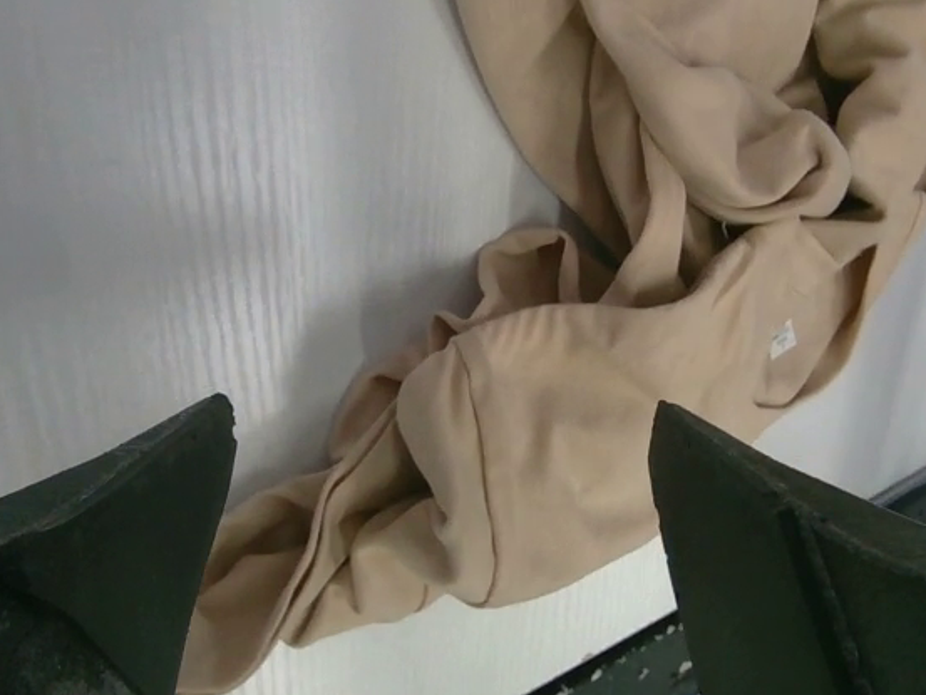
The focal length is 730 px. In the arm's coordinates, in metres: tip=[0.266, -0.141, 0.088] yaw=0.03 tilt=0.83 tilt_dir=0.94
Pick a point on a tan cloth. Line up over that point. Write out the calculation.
Tan cloth: pixel (710, 52)
Going straight down, the gripper lands at: (288, 326)
Error right in the picture: about 0.143 m
Error up in the picture: about 0.084 m
Picture right, in the arm's axes = (cos(yaw), sin(yaw)) = (cos(0.03), sin(0.03)) = (1.000, 0.030)
Picture up, in the arm's axes = (-sin(yaw), cos(yaw)) = (-0.030, 1.000)
Move = error right * picture right + error up * picture up = 0.143 * (1.000, 0.030) + 0.084 * (-0.030, 1.000) = (0.140, 0.088) m
New position = tip + move = (0.266, -0.141) + (0.140, 0.088) = (0.406, -0.053) m
Distance to move = sqrt(0.140^2 + 0.088^2) = 0.165 m
Lined up already (within 0.02 m)? 0.165 >= 0.02, so no
